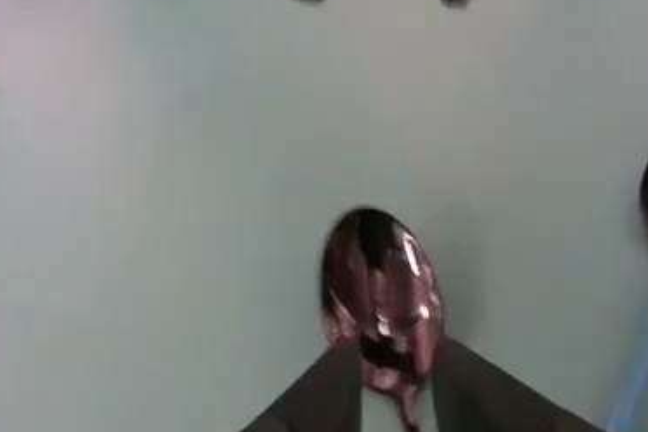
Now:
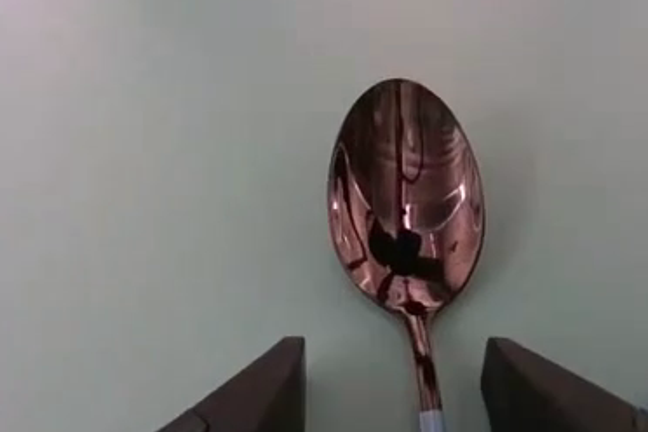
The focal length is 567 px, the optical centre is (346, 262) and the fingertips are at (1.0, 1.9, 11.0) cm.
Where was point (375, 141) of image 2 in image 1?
[351, 266]
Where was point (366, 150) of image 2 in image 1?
[346, 274]
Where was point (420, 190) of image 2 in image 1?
[391, 302]
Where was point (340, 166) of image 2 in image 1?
[326, 290]
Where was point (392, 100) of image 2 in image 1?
[363, 229]
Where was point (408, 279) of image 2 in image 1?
[386, 371]
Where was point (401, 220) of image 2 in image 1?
[377, 327]
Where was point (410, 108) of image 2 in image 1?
[377, 235]
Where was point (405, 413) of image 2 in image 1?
out of view
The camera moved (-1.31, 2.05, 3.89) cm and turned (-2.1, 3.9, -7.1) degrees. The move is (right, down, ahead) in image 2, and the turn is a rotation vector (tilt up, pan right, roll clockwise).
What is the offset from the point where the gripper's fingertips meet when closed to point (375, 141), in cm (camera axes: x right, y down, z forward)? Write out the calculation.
Same point in image 1: (351, 266)
Lens distortion: small
Without the rotation = (351, 266) rotated by (2.1, -3.9, 7.1) degrees = (313, 243)
Shift in y = 243 - 141 = 102 px
Pixels from centre = 243 - 262 = -19 px
Depth = (focal length * move down - pixels from centre * move ahead) / shift = (567 * 2.05 - (-19) * 3.89) / 102 = (1162.35 - (-73.91)) / 102 = 1236.26 / 102 = 12.1 cm
Right of the camera = (x - centre x) * depth / focal length = (375 - 346) * 12.1 / 567 = 0.6 cm
Down from the camera = (y - centre y) * depth / focal length = (141 - 262) * 12.1 / 567 = -2.6 cm
Offset = (right, down, depth) - fingertips = (0.6, -2.6, 12.1) - (1.0, 1.9, 11.0) = (-0.4, -4.5, 1.1) cm
Between the fingers? no
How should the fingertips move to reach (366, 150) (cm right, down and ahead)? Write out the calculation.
Same point in image 1: (346, 274)
Lens distortion: small
Without the rotation = (346, 274) rotated by (2.1, -3.9, 7.1) degrees = (307, 251)
Shift in y = 251 - 150 = 101 px
Pixels from centre = 251 - 262 = -11 px
Depth = (focal length * move down - pixels from centre * move ahead) / shift = (567 * 2.05 - (-11) * 3.89) / 101 = (1162.35 - (-42.79)) / 101 = 1205.14 / 101 = 11.9 cm
Right of the camera = (x - centre x) * depth / focal length = (366 - 346) * 11.9 / 567 = 0.4 cm
Down from the camera = (y - centre y) * depth / focal length = (150 - 262) * 11.9 / 567 = -2.4 cm
Offset = (right, down, depth) - fingertips = (0.4, -2.4, 11.9) - (1.0, 1.9, 11.0) = (-0.6, -4.3, 0.9) cm
Between the fingers? no
